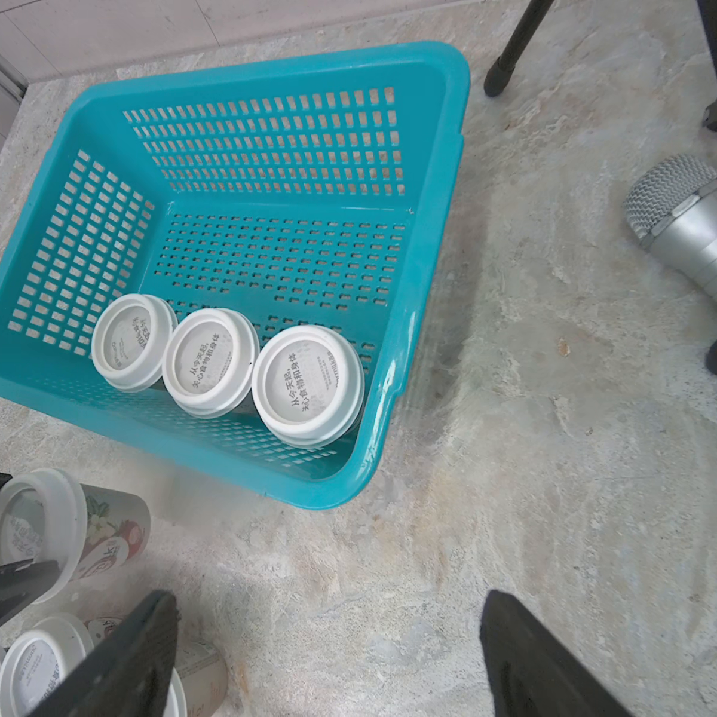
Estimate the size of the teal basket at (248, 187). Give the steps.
Real size ≈ 26.2 cm
Edges: (156, 454), (294, 58)
Size in the image = √((294 − 156)² + (454 − 58)²) = 419 px
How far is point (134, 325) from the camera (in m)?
0.313
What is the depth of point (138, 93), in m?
0.332
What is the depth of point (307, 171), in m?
0.342
